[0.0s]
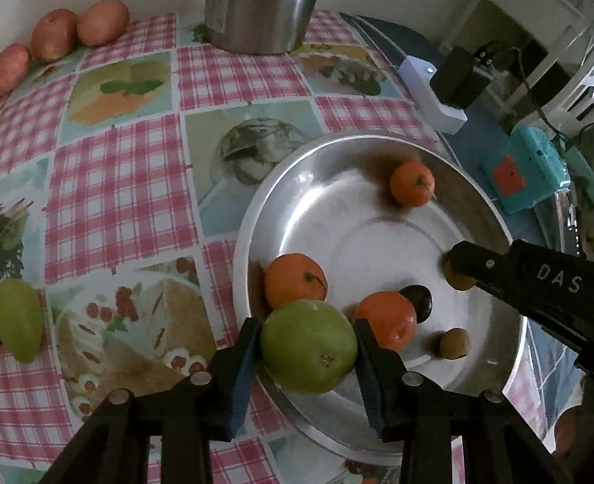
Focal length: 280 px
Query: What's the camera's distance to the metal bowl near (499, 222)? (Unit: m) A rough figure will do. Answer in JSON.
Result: {"estimate_m": 0.20}
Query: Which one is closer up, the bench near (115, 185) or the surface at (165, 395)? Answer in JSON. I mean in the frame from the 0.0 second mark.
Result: {"estimate": "surface at (165, 395)"}
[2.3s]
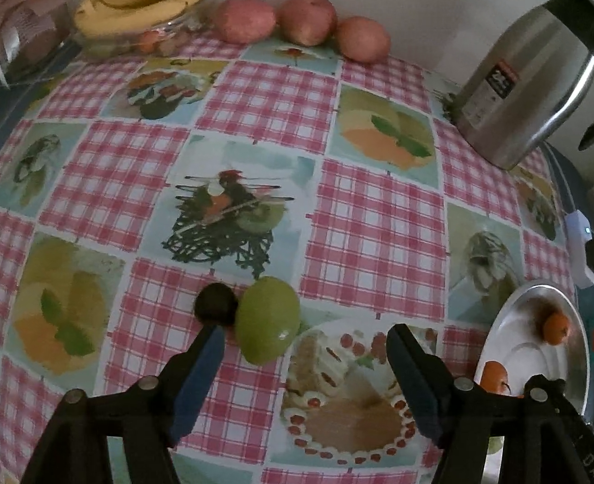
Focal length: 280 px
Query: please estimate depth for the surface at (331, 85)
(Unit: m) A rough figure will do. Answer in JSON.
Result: {"estimate_m": 0.28}
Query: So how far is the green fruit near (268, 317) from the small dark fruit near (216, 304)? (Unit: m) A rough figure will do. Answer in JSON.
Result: {"estimate_m": 0.04}
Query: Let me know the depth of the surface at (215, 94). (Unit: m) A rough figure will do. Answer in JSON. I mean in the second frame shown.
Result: {"estimate_m": 0.25}
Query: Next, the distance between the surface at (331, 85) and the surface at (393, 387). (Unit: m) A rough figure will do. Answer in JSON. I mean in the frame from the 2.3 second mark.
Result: {"estimate_m": 0.30}
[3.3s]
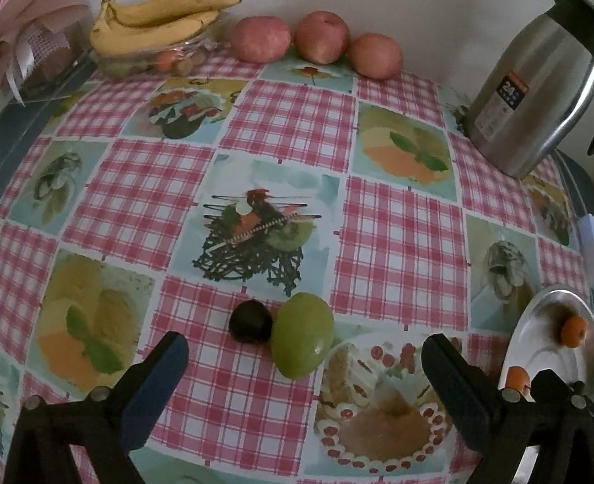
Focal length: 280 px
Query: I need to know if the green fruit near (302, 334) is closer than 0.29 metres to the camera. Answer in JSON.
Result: {"estimate": true}
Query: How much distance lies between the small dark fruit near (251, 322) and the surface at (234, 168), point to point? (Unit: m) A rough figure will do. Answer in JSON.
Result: {"estimate_m": 0.14}
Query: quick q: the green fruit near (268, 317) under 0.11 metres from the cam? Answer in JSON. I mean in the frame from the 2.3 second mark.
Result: {"estimate": false}
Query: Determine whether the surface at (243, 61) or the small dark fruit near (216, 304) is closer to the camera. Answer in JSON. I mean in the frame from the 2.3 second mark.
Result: {"estimate": "small dark fruit near (216, 304)"}
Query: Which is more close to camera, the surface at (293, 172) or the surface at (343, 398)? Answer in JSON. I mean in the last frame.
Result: {"estimate": "surface at (343, 398)"}
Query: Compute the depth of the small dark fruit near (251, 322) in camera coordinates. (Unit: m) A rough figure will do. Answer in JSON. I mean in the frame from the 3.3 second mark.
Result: {"estimate_m": 0.17}
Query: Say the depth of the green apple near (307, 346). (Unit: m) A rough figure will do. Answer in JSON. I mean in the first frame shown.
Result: {"estimate_m": 0.09}
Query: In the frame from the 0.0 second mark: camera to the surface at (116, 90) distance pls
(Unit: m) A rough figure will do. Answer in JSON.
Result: {"estimate_m": 0.21}
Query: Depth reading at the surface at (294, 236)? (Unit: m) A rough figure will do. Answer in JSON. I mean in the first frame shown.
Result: {"estimate_m": 0.19}
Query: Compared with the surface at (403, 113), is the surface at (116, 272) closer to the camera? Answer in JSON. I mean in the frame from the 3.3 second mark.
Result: {"estimate": true}
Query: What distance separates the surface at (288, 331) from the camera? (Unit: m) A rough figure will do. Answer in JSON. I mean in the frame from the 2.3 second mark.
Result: {"estimate_m": 0.16}
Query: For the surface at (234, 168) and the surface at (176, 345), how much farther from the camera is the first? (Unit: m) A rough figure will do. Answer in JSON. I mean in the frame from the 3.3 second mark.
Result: {"estimate_m": 0.15}
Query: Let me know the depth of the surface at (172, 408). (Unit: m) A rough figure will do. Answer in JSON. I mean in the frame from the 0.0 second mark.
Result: {"estimate_m": 0.06}
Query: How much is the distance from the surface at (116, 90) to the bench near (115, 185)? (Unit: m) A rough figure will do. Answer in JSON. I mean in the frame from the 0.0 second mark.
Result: {"estimate_m": 0.12}
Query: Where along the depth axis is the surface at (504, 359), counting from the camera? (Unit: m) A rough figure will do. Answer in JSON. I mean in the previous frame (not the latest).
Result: {"estimate_m": 0.20}
